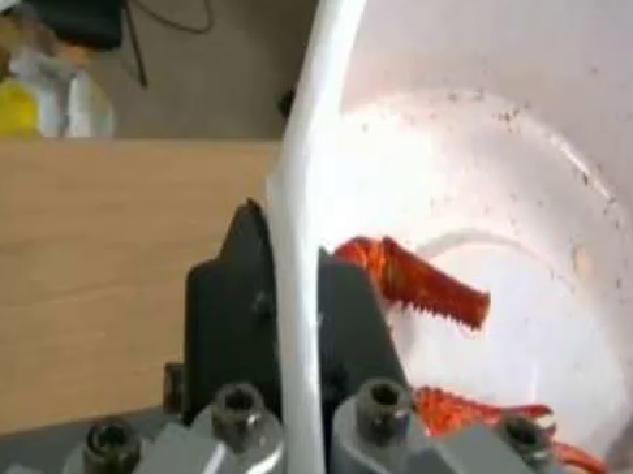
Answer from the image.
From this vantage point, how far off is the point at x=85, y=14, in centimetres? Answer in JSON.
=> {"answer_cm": 191.2}
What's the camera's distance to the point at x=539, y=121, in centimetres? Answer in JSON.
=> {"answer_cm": 25.5}
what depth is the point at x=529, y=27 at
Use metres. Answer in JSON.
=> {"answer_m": 0.238}
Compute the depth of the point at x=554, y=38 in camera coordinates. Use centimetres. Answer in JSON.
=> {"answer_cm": 24.2}
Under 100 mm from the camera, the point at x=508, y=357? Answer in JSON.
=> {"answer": false}
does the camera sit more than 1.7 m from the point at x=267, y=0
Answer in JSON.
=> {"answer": true}
